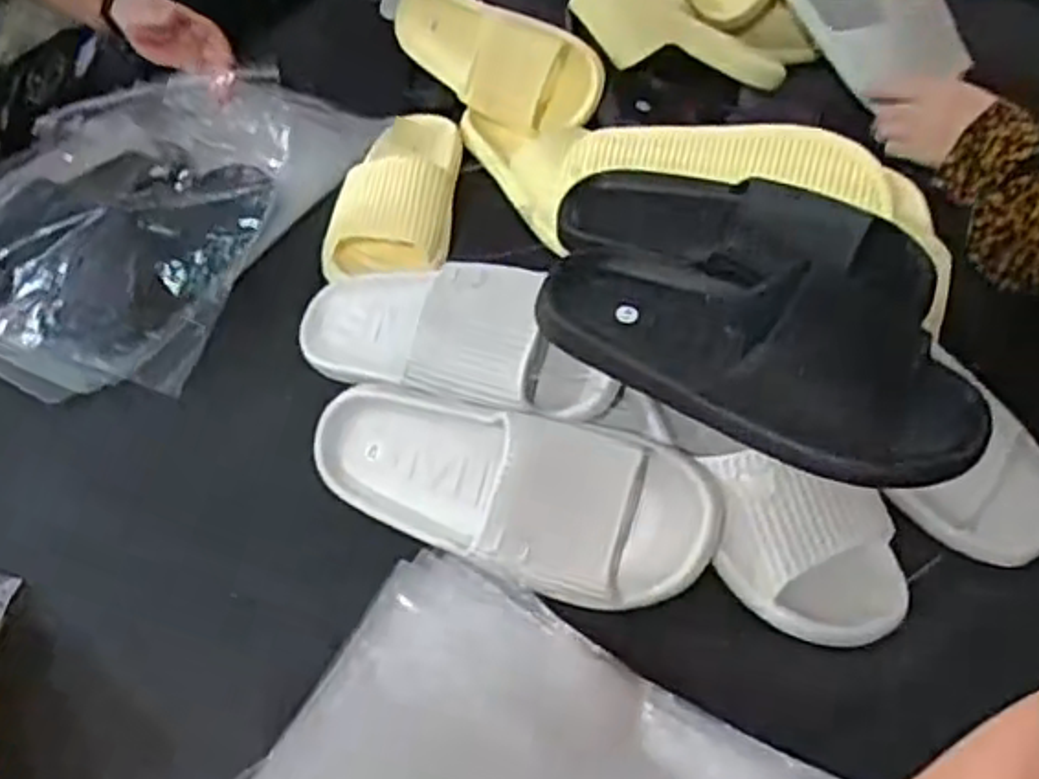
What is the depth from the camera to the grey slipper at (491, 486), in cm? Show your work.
Edges: (312, 440), (716, 550)
Actual span parallel to the image plane ≈ 27.0 cm
Apparent span = √((716 − 312)² + (550 − 440)²) = 419 px
Focal length ≈ 1020 px
Depth = focal length × actual span ÷ apparent span = 1020 × 27.0 ÷ 419 = 65.7 cm
